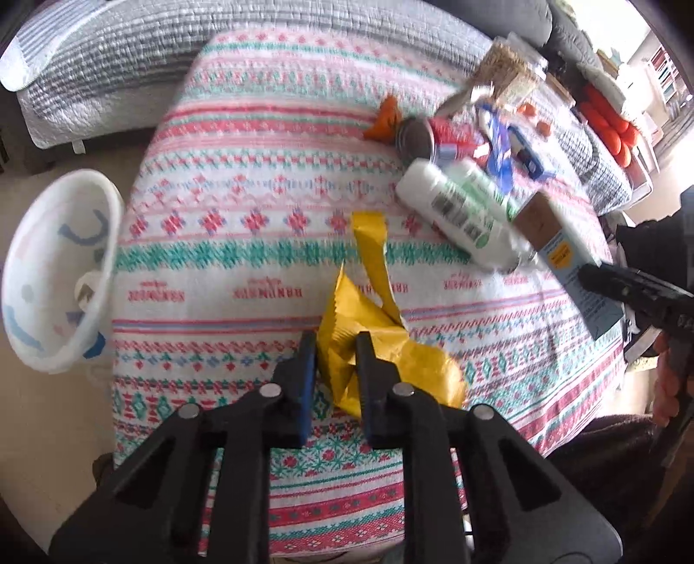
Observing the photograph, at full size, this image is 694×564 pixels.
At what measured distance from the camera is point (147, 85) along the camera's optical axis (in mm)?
314

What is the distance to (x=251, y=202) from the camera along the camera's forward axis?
169 mm

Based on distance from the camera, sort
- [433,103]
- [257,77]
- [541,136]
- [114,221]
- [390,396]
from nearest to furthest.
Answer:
[390,396] → [114,221] → [257,77] → [433,103] → [541,136]

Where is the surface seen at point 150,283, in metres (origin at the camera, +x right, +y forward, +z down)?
(-0.113, 0.133, 0.006)

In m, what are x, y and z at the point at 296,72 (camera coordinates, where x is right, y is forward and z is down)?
(-0.045, 0.238, -0.228)

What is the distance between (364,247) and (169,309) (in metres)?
0.12

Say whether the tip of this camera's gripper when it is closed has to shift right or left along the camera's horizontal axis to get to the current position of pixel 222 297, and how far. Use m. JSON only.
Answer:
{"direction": "left", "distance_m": 0.065}

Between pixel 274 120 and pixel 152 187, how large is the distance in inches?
4.62

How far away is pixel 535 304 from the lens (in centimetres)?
20.2

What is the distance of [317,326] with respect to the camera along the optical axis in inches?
5.92

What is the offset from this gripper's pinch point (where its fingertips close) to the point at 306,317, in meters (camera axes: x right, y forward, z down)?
(-0.017, 0.020, -0.009)

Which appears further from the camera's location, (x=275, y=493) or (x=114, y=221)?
(x=114, y=221)

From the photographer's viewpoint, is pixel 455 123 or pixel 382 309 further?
pixel 455 123

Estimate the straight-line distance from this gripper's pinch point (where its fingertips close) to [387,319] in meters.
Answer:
0.03

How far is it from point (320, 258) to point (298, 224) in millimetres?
27

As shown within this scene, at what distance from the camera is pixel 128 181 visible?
1.537 ft

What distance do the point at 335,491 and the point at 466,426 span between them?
101 millimetres

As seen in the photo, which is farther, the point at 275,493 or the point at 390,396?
the point at 275,493

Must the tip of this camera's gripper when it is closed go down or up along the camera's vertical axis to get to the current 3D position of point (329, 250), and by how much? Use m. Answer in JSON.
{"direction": "up", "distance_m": 0.049}

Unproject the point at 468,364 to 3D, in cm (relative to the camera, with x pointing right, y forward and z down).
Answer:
(9.3, 16.4, 6.5)

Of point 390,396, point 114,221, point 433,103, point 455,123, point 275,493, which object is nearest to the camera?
point 390,396

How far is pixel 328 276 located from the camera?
163 mm

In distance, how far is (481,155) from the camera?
193 mm

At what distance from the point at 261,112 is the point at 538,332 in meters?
0.32

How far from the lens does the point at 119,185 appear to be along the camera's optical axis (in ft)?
1.50

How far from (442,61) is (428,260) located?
43.4 centimetres

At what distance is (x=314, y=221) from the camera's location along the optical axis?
0.575 ft
